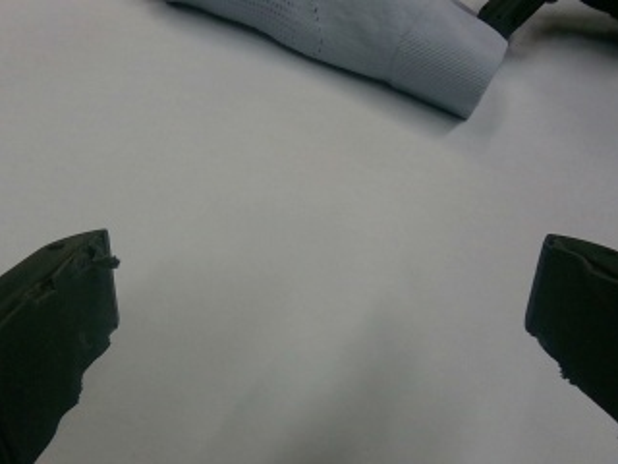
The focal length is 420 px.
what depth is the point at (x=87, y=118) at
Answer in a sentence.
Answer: The point at (x=87, y=118) appears at a camera distance of 22.1 cm.
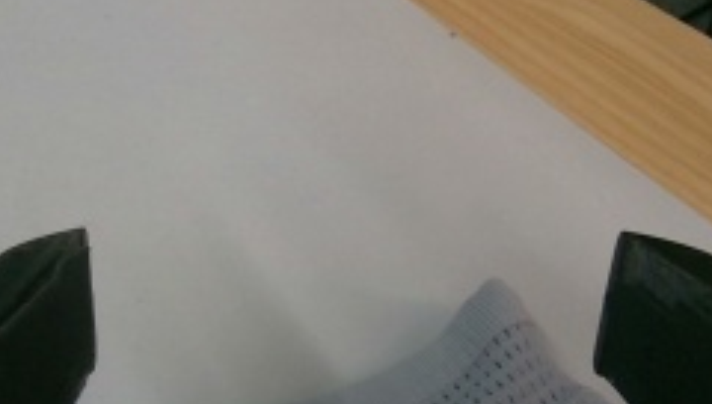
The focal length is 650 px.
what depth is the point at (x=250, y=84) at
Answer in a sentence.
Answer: The point at (x=250, y=84) appears at a camera distance of 24.1 cm.
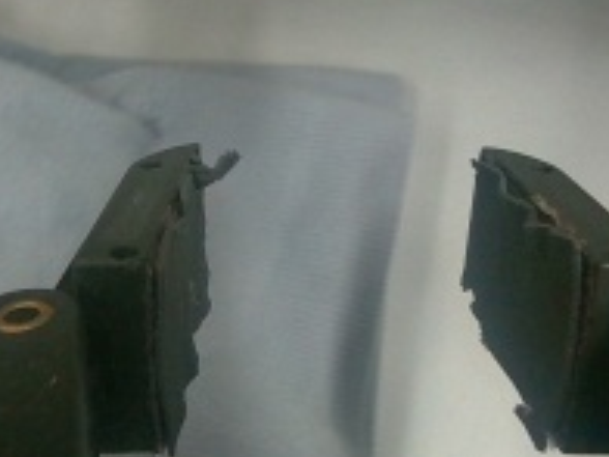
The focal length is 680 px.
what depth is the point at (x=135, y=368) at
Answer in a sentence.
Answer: The point at (x=135, y=368) appears at a camera distance of 7.9 cm.
